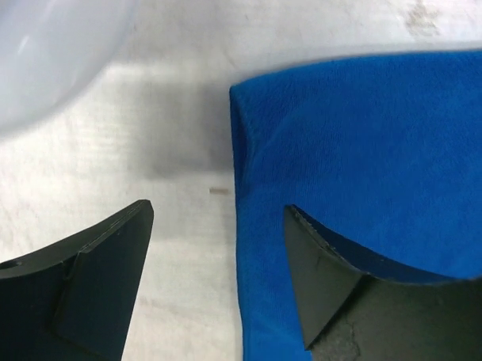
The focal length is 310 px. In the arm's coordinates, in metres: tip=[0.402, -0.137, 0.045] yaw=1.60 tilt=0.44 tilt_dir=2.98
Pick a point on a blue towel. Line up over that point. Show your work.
Blue towel: at (368, 142)
Going straight down, the gripper lands at: (213, 181)
Error right in the image ≈ 0.086 m
Error up in the image ≈ 0.023 m
Image right, in the arm's axes = (cos(yaw), sin(yaw)) = (cos(1.60), sin(1.60)) = (-0.029, 1.000)
Image up, in the arm's axes = (-sin(yaw), cos(yaw)) = (-1.000, -0.029)
Move = error right × image right + error up × image up = 0.086 × (-0.029, 1.000) + 0.023 × (-1.000, -0.029) = (-0.025, 0.085) m
Goal = tip + move = (0.402, -0.137) + (-0.025, 0.085) = (0.377, -0.052) m
Distance to move = √((-0.025)² + 0.085²) = 0.089 m
Lined up before the move (within 0.02 m)? 0.089 ≥ 0.02, so no
